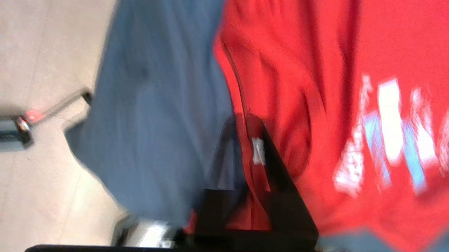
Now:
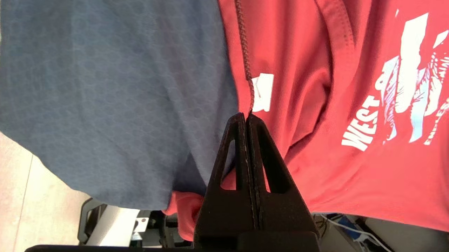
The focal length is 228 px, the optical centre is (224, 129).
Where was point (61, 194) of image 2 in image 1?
[98, 213]
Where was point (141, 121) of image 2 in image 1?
[172, 157]
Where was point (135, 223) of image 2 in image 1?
[160, 244]
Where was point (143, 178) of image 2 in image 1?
[171, 198]
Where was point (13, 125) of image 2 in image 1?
[92, 156]
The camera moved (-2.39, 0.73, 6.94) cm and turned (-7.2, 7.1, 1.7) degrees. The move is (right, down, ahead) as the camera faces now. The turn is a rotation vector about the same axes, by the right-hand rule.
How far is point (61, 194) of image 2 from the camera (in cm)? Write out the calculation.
Same point in image 1: (98, 213)
Lens distortion: small
Without the rotation = (98, 213) rotated by (7.2, -7.1, -1.7) degrees = (67, 191)
Shift in x = 67 - 61 = 6 px, too small to triangulate
Estimated depth ≈ 92.9 cm
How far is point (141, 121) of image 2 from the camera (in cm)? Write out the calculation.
Same point in image 1: (172, 157)
Lens distortion: small
Without the rotation = (172, 157) rotated by (7.2, -7.1, -1.7) degrees = (142, 131)
Shift in y = 131 - 121 = 10 px
Pixels from centre = 131 - 129 = 2 px
Depth = (focal length · move down - pixels from centre · move ahead) / shift = (228 · 0.73 - 2 · 6.94) / 10 = (166.44 - 13.88) / 10 = 152.56 / 10 = 15.3 cm
